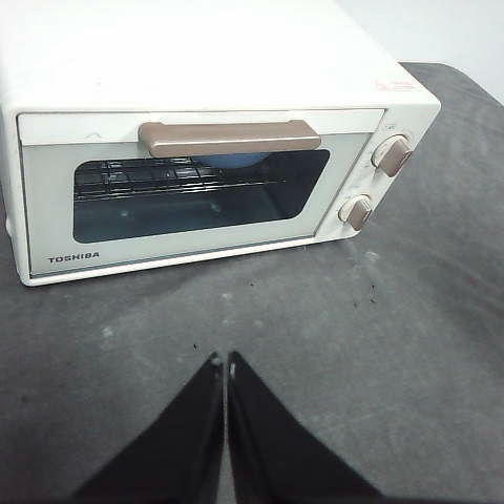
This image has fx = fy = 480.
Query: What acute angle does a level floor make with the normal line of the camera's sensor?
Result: 45°
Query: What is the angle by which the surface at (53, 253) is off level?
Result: 90°
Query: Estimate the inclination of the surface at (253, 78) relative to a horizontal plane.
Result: 1°
